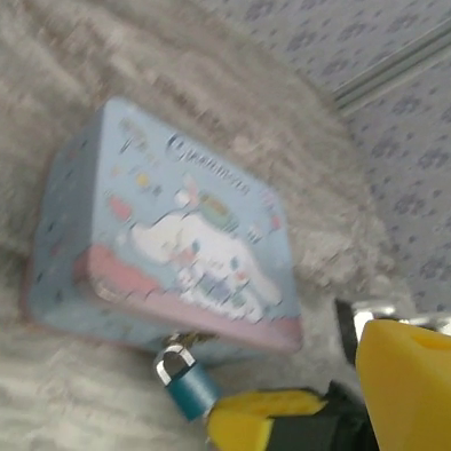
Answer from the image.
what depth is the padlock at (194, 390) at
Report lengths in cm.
~26 cm
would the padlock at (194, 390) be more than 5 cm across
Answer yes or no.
No
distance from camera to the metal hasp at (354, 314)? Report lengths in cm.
~27 cm
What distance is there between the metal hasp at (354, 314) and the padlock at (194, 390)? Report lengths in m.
~0.10 m
